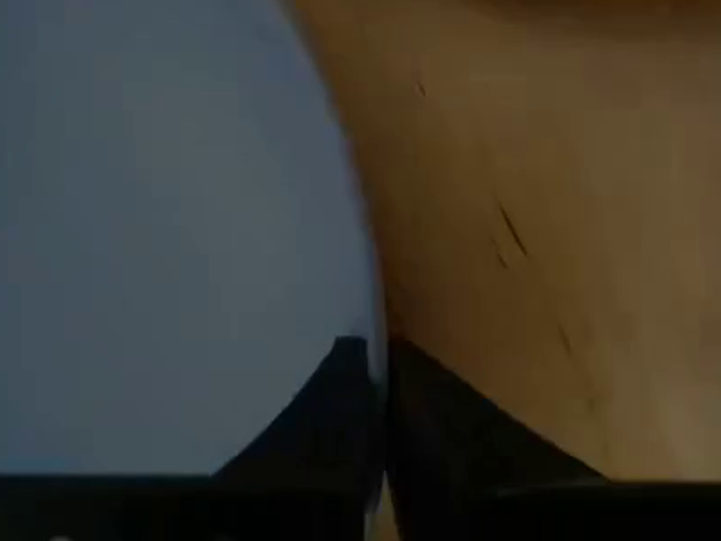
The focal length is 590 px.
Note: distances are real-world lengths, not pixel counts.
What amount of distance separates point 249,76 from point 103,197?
1.79 inches

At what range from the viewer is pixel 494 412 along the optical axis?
0.08 m

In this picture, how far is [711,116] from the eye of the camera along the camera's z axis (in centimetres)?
11.1

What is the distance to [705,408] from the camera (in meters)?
0.12

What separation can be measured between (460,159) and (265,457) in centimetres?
7.8

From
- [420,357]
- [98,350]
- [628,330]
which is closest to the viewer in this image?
[420,357]

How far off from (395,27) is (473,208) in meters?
0.04

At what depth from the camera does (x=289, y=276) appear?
12.0 centimetres

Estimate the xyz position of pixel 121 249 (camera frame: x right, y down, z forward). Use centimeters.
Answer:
(-5.6, -0.5, 13.4)

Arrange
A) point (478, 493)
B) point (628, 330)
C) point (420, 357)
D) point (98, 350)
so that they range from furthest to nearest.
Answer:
1. point (98, 350)
2. point (628, 330)
3. point (420, 357)
4. point (478, 493)

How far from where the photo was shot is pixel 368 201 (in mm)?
126

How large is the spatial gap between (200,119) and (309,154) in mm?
26

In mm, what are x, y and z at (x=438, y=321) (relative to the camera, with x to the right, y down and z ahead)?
(17, 11, 127)

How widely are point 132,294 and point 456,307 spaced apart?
0.244ft

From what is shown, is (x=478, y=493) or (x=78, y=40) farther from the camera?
(x=78, y=40)

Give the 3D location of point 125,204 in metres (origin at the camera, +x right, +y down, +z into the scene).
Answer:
(-0.054, -0.015, 0.132)

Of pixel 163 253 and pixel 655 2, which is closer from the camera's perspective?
pixel 655 2

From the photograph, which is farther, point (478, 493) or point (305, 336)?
point (305, 336)

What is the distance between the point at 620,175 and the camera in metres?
0.12

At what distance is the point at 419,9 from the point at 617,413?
92mm

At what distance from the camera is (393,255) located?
127mm

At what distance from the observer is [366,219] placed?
0.414 ft

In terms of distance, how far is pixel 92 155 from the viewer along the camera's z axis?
0.13 meters
